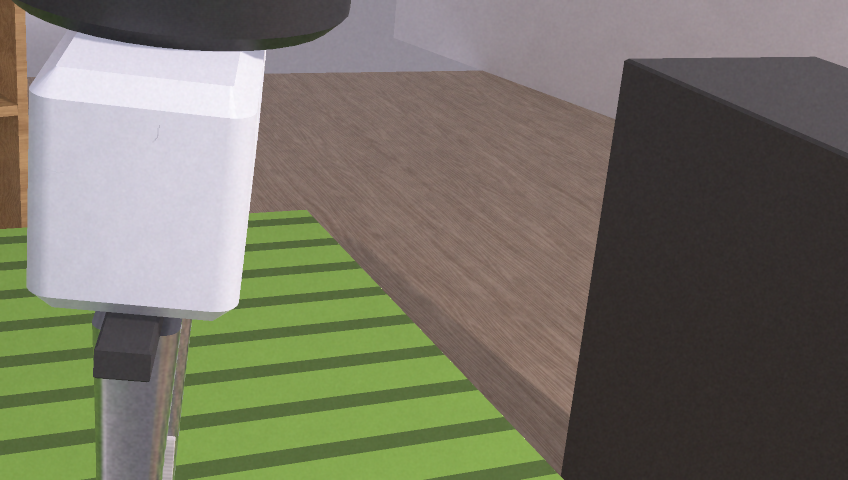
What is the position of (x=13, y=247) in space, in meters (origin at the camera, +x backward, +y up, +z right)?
(-0.987, -0.006, -0.336)

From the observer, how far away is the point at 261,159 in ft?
11.921

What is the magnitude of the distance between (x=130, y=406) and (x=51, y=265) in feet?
0.115

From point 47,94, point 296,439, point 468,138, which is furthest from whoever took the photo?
point 468,138

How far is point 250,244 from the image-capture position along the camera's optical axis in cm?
104.0

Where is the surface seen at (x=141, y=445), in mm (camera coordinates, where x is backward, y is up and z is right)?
(-220, -38, -52)

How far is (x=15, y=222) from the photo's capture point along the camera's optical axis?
1.565 meters

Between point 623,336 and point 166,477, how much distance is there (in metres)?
1.358

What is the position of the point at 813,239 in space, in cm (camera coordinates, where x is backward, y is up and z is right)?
(-127.9, 0.1, 41.3)

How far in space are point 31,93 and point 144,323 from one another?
42mm

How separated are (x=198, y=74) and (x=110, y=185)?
0.022m

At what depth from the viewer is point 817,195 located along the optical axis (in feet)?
4.163

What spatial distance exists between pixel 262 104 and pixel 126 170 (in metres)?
4.083

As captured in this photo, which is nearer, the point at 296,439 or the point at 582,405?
the point at 296,439

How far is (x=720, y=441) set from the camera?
1.447m

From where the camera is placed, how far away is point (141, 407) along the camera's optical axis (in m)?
0.216

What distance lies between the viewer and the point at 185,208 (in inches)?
7.52

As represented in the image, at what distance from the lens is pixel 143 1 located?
19.4cm

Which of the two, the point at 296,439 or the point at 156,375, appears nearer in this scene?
the point at 156,375

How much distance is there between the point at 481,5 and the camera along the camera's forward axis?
4.956 meters

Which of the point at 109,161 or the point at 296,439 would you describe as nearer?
the point at 109,161

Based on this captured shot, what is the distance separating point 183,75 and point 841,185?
1147 millimetres

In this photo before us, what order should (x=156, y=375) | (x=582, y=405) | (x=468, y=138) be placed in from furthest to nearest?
(x=468, y=138)
(x=582, y=405)
(x=156, y=375)
